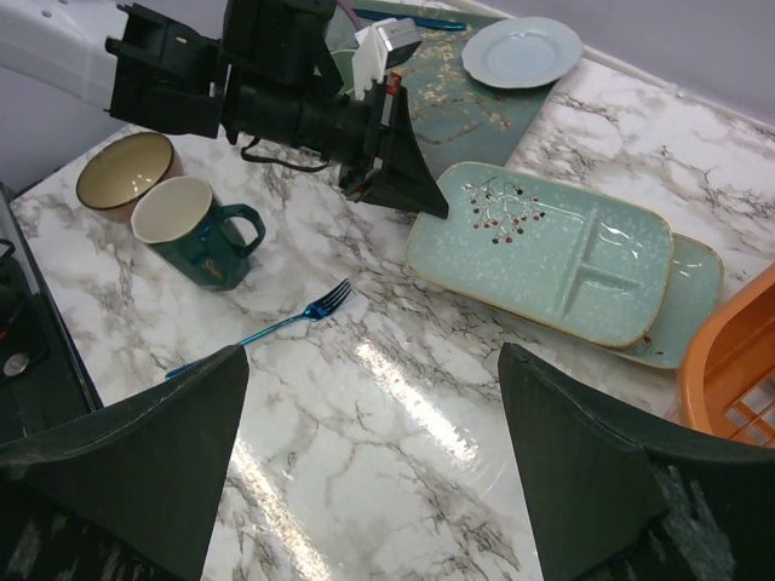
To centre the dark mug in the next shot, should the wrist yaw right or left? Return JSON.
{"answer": "left"}
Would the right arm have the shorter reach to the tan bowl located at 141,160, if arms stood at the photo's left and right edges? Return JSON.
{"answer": "no"}
